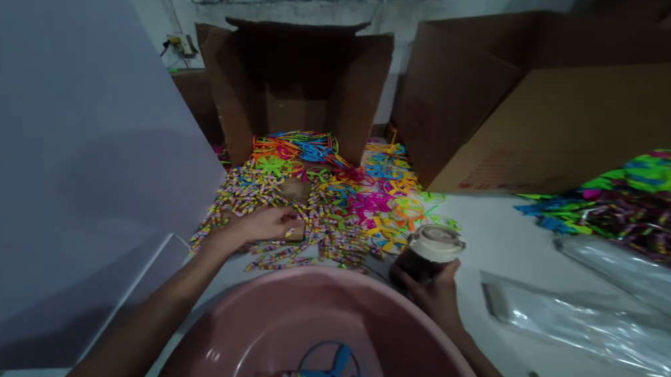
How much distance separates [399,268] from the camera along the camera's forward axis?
1.343 ft

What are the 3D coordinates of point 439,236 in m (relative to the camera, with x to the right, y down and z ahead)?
(0.152, 0.094, 0.339)

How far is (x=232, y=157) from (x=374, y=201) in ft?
1.681

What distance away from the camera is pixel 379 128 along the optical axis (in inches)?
49.75

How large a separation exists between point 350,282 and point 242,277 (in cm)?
23.4

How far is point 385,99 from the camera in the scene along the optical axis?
1073 mm

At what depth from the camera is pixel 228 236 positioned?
260mm

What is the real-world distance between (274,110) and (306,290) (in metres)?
1.026

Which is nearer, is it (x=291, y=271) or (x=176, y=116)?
(x=291, y=271)

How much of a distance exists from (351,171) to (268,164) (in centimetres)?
30.5

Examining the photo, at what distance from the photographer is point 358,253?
0.494m

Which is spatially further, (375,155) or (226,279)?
(375,155)

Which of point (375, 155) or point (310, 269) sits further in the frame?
point (375, 155)

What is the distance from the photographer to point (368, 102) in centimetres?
64.0

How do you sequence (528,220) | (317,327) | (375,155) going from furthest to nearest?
(375,155) → (528,220) → (317,327)

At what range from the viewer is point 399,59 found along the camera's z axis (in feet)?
3.100

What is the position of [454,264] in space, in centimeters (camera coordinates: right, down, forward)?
(18.6, 16.0, 36.8)

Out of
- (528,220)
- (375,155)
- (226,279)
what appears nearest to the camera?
(226,279)

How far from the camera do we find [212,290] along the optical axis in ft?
1.282

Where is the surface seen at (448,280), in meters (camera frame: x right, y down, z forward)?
(0.174, 0.191, 0.362)

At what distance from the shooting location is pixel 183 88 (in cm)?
69.6

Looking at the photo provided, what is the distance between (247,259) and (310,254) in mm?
145

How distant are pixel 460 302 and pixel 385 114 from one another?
1.056 metres
